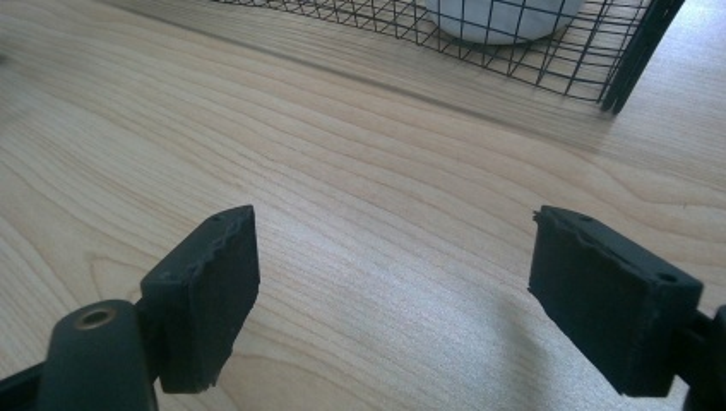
What's the z-distance of the spot at pixel (706, 55) from the camera, in millimetres? Digits only.
=> 170
how far away is the spot at pixel (706, 55) from the spot at pixel (557, 283)
(Unit: millimetres) Digits only.
=> 166
What's the extra depth of the spot at pixel (184, 125) beyond the spot at pixel (666, 233), in millimetres? Digits only.
=> 65
Estimate how far from the lens the spot at pixel (610, 351) is. (Unit: millimetres) Digits only.
=> 70
